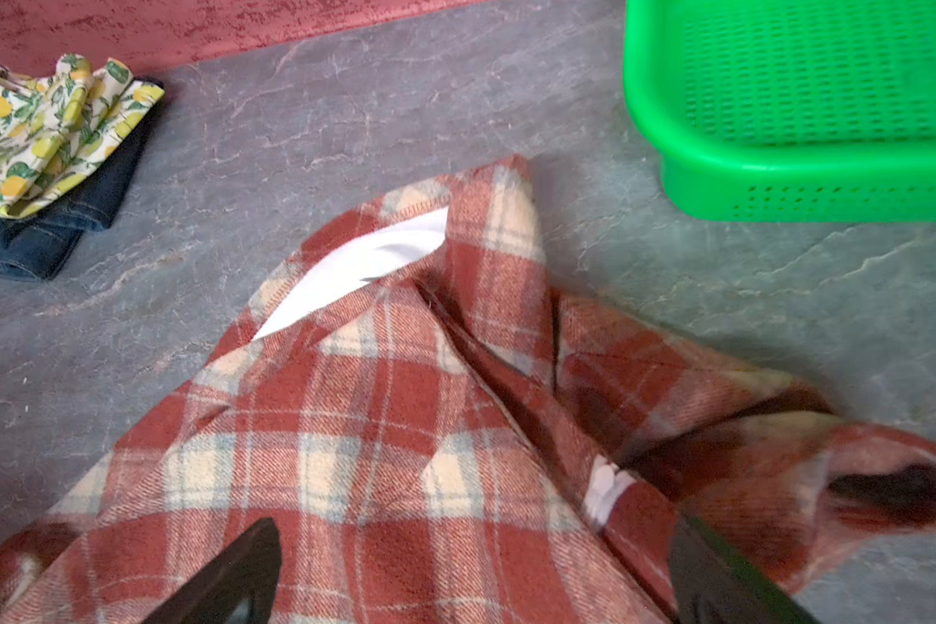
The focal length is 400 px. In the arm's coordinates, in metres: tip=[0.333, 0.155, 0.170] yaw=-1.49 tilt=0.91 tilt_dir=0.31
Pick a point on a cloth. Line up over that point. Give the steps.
Cloth: pixel (473, 439)
Spot straight below the gripper: (524, 520)
Gap right in the picture ≈ -0.024 m
Gap up in the picture ≈ 0.035 m
Picture right, in the arm's axes = (cos(yaw), sin(yaw)) = (cos(-1.49), sin(-1.49)) = (0.081, -0.997)
Picture up, in the arm's axes = (-sin(yaw), cos(yaw)) = (0.997, 0.081)
Move = gap right × picture right + gap up × picture up = -0.024 × (0.081, -0.997) + 0.035 × (0.997, 0.081) = (0.033, 0.027) m
New position = tip + move = (0.333, 0.155) + (0.033, 0.027) = (0.366, 0.182) m
Distance to move = √(0.033² + 0.027²) = 0.043 m
Lined up before the move (within 0.02 m)? 0.043 ≥ 0.02, so no
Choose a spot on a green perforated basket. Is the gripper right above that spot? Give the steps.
Green perforated basket: pixel (834, 92)
Spot straight below the gripper: (524, 520)
Gap right in the picture ≈ 0.216 m
Gap up in the picture ≈ 0.241 m
Picture right, in the arm's axes = (cos(yaw), sin(yaw)) = (cos(-1.49), sin(-1.49)) = (0.081, -0.997)
Picture up, in the arm's axes = (-sin(yaw), cos(yaw)) = (0.997, 0.081)
Move = gap right × picture right + gap up × picture up = 0.216 × (0.081, -0.997) + 0.241 × (0.997, 0.081) = (0.258, -0.196) m
New position = tip + move = (0.333, 0.155) + (0.258, -0.196) = (0.591, -0.041) m
Distance to move = √(0.258² + (-0.196)²) = 0.324 m
Lined up (within 0.02 m)? 0.324 ≥ 0.02, so no
